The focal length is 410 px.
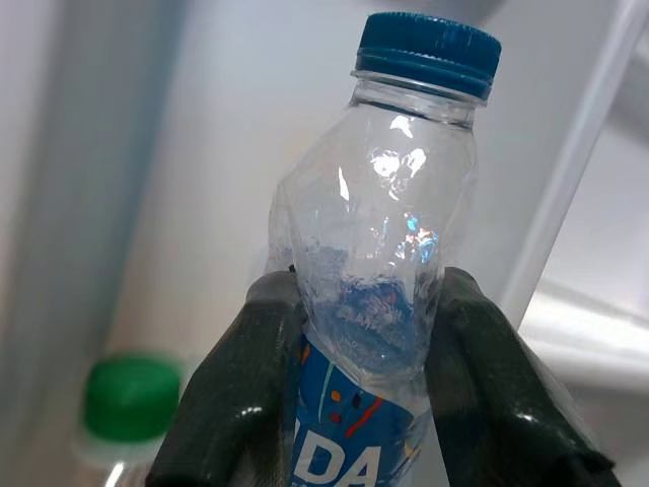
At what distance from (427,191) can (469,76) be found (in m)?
0.022

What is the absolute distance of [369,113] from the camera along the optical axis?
0.079 metres

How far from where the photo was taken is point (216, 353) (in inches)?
2.59

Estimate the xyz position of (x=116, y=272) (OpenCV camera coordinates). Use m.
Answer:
(-0.076, 0.010, 0.147)

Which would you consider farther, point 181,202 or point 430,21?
point 181,202

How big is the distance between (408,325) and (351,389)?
1.7 cm

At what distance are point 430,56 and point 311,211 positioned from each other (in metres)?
0.035

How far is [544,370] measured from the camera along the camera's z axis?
0.063 m

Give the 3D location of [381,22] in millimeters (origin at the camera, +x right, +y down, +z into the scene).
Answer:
(10, -40, 74)

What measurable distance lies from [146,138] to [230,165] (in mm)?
31

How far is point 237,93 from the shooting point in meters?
0.153

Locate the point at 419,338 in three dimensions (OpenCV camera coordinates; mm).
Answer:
(19, 19, 84)

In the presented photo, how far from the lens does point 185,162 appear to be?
154mm

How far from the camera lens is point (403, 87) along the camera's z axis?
0.074 m

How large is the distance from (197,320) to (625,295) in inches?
9.57

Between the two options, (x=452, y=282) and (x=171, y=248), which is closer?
(x=452, y=282)

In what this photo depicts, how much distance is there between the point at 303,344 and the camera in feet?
0.279

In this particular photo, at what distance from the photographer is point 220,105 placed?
0.153 meters

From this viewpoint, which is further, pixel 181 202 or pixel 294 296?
pixel 181 202

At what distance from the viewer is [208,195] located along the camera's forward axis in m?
0.159
